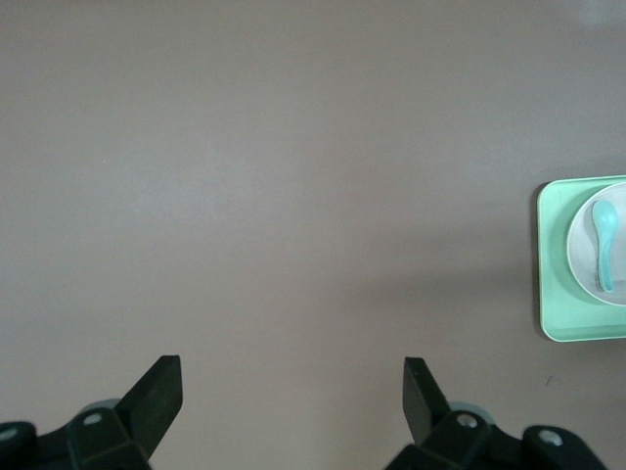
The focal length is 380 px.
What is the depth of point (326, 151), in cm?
61.1
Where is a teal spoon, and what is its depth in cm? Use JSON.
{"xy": [604, 214], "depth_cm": 59.6}
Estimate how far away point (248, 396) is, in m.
0.637
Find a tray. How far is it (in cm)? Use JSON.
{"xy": [572, 315], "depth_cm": 62.3}
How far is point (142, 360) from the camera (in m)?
0.635
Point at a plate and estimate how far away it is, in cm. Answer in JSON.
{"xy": [581, 235], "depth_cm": 60.6}
